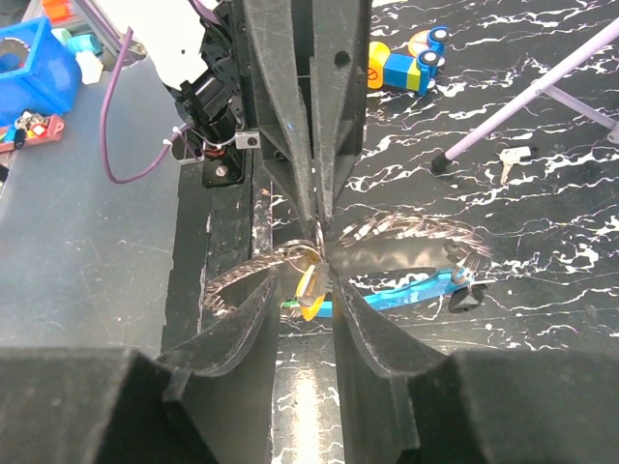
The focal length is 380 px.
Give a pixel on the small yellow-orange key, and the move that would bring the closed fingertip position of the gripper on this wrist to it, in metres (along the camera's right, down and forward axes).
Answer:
(308,285), offset (0.001, 0.004, 0.029)

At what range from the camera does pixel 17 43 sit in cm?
74.4

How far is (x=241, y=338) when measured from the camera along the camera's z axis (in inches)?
3.36

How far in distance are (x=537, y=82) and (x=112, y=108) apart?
726mm

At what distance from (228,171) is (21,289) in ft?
1.257

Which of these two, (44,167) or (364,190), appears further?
(44,167)

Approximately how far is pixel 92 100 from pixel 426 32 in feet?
2.146

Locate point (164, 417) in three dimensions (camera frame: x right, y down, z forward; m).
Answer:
(-0.017, 0.021, 0.043)

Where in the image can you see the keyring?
(416, 232)

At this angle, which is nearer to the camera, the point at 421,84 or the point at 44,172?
the point at 421,84

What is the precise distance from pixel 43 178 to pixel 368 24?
28.88 inches

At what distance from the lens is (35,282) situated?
601mm

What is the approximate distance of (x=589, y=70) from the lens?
54.2cm

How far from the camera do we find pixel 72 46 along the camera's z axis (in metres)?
0.797

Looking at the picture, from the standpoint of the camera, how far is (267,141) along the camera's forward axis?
215mm

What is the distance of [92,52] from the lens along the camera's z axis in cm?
80.3

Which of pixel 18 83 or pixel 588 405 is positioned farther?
pixel 18 83

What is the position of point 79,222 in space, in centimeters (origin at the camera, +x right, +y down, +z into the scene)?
(-38.8, -2.2, 63.4)

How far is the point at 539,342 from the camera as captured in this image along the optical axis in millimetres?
411
